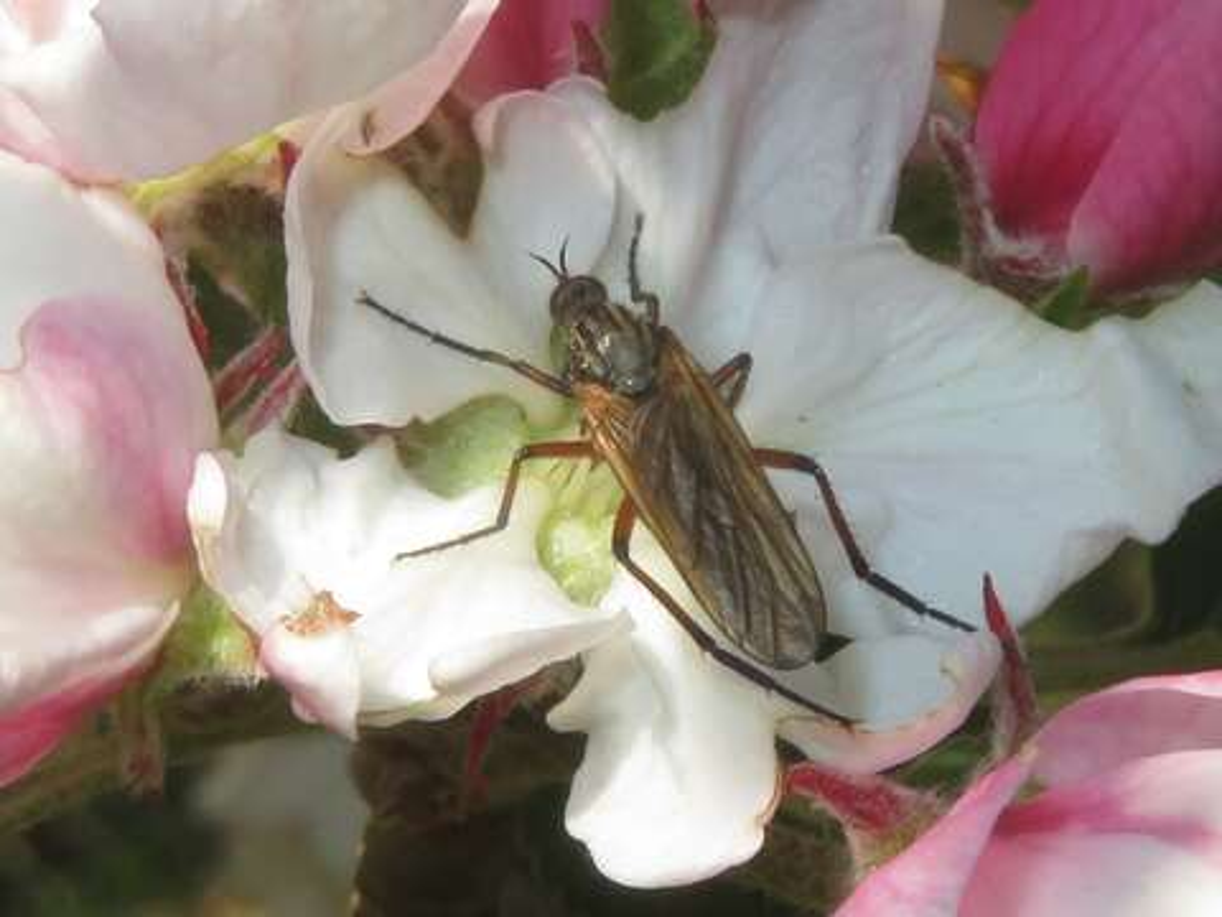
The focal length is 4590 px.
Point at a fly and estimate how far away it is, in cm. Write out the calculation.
Location: (686, 477)
Opposite edges: (538, 258), (843, 722)
Span in the image = sqrt((843 - 538)^2 + (722 - 258)^2) = 555 px
True span ≈ 1.6 cm
Distance from the camera = focal length * true span / span in the image = 4590 * 1.6 / 555 = 13.2 cm
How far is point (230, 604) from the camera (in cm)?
12.0
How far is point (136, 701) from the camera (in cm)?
12.4
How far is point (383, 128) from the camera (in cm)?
12.5
